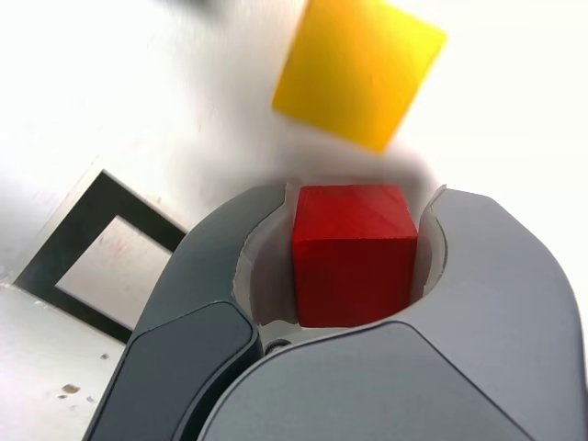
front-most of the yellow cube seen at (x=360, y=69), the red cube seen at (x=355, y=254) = The red cube
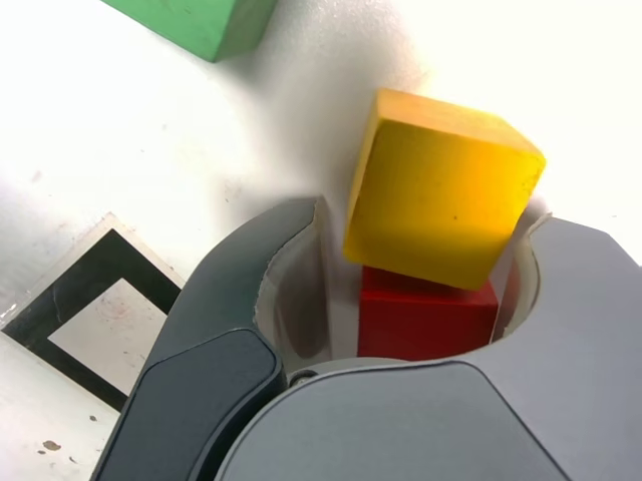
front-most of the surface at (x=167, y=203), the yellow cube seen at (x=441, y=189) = The yellow cube seen at (x=441, y=189)
